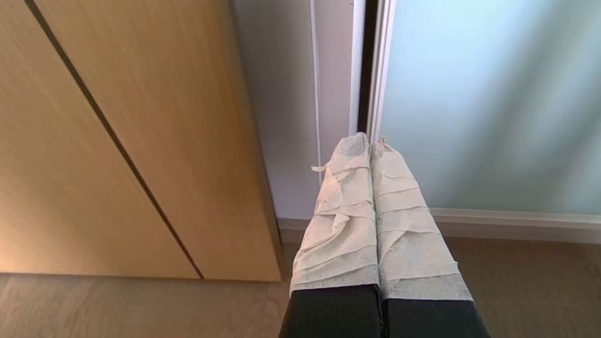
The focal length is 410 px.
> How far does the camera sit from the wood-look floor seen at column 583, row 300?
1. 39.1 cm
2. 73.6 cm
2.
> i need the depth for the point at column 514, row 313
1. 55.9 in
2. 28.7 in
2.
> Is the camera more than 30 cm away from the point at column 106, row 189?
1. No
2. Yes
2.
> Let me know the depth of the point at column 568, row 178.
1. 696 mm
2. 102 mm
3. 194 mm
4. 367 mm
1.
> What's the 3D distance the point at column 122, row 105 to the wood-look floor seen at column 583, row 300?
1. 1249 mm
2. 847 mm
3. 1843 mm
2.
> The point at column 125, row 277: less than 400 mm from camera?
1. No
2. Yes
1.
